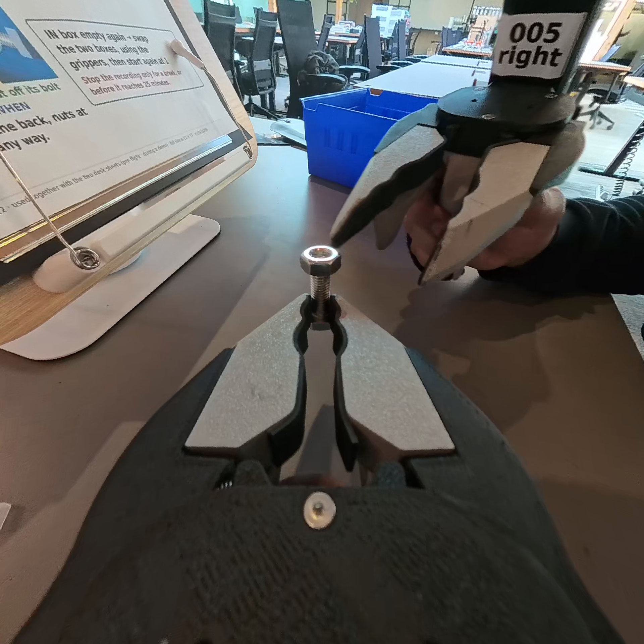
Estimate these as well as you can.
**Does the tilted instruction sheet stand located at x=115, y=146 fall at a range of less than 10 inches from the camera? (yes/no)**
Yes.

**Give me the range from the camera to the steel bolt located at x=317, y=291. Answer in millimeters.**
Roughly 130 millimeters from the viewpoint.

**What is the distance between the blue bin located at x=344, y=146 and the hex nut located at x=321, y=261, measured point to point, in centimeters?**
Somewhere around 36.6 centimeters.

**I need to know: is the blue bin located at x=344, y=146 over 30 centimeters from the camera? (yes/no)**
Yes.

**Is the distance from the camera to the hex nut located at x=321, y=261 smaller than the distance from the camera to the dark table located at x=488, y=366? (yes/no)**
Yes.

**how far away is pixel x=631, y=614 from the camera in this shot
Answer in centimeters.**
Somewhere near 12.7 centimeters.

